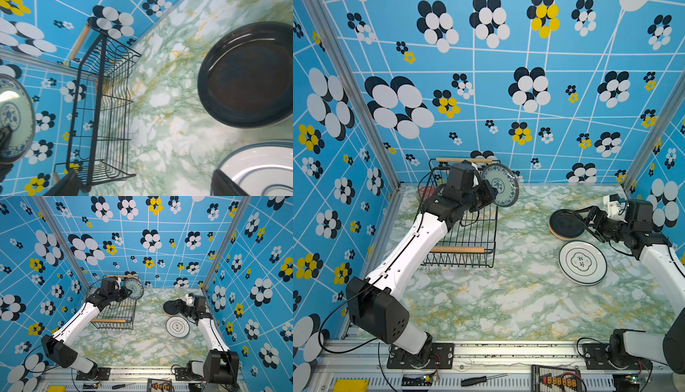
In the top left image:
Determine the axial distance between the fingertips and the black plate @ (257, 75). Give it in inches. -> That'd be 5.3 in.
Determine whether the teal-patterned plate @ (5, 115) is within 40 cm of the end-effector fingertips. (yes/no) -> Yes.
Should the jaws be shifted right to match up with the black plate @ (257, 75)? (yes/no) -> Yes.
